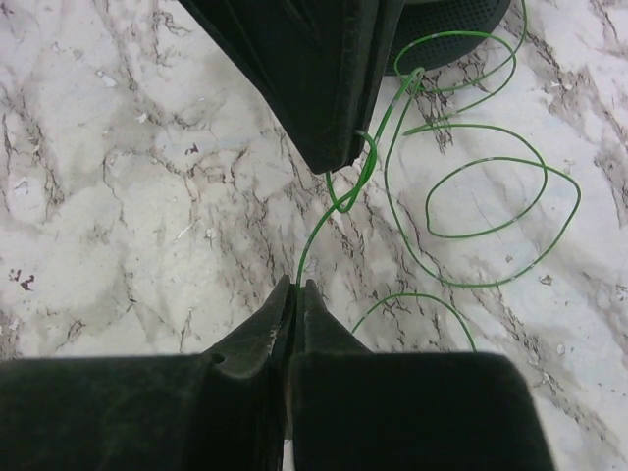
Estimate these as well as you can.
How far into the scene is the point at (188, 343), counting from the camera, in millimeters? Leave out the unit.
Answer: 234
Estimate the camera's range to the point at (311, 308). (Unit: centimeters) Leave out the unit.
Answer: 10.9
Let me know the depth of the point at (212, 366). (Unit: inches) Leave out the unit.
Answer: 1.6
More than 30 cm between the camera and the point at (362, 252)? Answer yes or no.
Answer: no
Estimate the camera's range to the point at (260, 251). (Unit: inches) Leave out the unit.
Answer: 9.7
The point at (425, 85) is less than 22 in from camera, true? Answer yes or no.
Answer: yes
